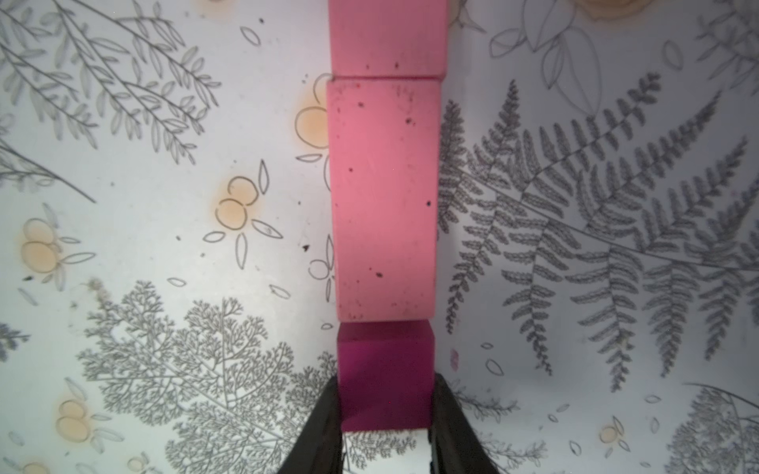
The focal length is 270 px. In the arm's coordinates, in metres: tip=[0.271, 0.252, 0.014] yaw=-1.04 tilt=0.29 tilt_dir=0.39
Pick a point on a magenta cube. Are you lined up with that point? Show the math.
Magenta cube: at (384, 378)
Going straight down, the gripper lands at: (384, 390)
Gap right in the image ≈ -0.001 m
Gap up in the image ≈ 0.014 m
Image right, in the arm's axes = (cos(yaw), sin(yaw)) = (cos(-1.04), sin(-1.04)) = (0.506, -0.862)
Image up, in the arm's axes = (-sin(yaw), cos(yaw)) = (0.862, 0.506)
Move = gap right × image right + gap up × image up = -0.001 × (0.506, -0.862) + 0.014 × (0.862, 0.506) = (0.012, 0.008) m
Target = tip + move = (0.271, 0.252) + (0.012, 0.008) = (0.283, 0.260) m
Length of the move = √(0.012² + 0.008²) = 0.014 m
Lined up (within 0.02 m)? 0.014 < 0.02, so yes
